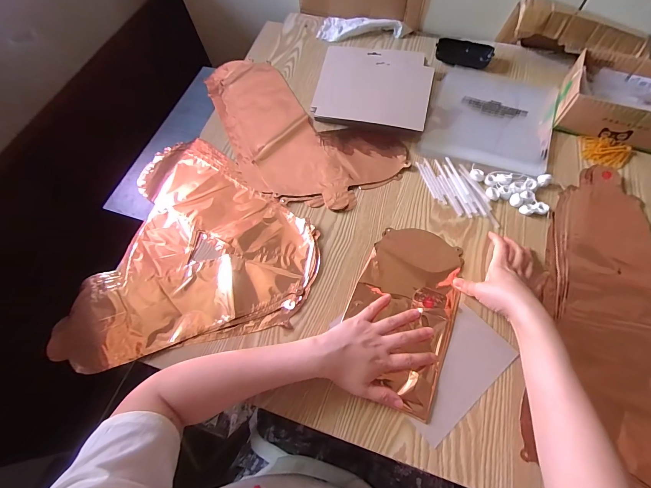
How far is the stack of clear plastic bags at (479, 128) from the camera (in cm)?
56.1
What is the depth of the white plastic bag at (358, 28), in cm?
67.3
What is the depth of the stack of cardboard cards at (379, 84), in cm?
58.4
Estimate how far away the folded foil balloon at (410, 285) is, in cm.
43.6
